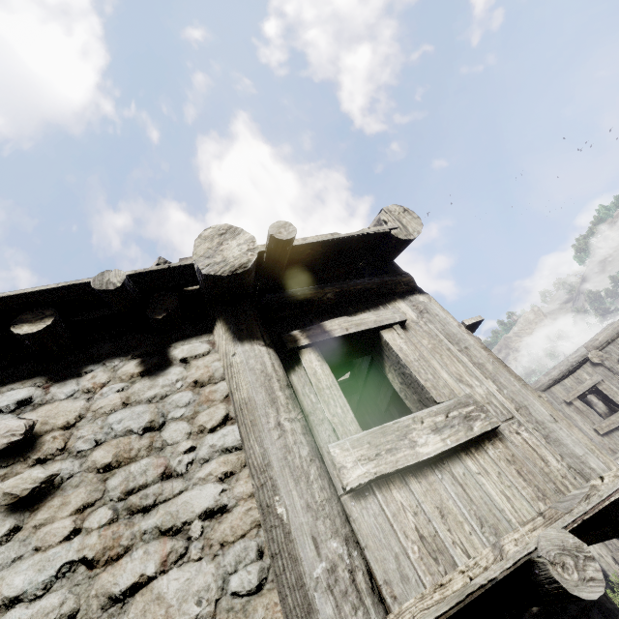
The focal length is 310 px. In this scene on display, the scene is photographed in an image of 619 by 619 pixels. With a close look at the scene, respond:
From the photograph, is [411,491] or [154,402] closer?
[411,491]

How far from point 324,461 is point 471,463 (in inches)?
43.6

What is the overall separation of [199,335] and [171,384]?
0.57 metres

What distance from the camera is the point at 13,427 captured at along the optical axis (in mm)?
2104

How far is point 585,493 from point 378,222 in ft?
9.97

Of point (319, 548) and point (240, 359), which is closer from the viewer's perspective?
point (319, 548)

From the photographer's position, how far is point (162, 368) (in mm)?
2672

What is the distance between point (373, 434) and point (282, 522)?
91 centimetres

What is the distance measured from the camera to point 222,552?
172cm

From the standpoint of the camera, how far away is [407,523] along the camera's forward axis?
78.4 inches

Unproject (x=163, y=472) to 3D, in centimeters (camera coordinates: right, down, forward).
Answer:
(-96, 107, 204)

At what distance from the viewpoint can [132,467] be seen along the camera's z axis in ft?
6.75

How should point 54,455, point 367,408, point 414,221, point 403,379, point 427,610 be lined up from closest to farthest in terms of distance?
point 427,610
point 54,455
point 403,379
point 414,221
point 367,408

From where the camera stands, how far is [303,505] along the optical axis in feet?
5.91

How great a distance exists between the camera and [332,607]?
1.48 metres

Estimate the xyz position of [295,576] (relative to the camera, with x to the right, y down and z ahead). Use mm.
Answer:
(-72, 1368, 1583)

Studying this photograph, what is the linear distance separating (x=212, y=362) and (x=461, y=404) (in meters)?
2.17

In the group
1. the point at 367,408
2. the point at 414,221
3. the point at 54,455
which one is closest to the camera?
the point at 54,455

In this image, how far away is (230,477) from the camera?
203 cm

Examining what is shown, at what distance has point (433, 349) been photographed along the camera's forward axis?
3160mm

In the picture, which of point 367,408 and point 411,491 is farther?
point 367,408

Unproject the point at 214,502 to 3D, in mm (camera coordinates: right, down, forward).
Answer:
(-589, 1192, 1912)

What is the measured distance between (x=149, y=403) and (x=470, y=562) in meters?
2.37
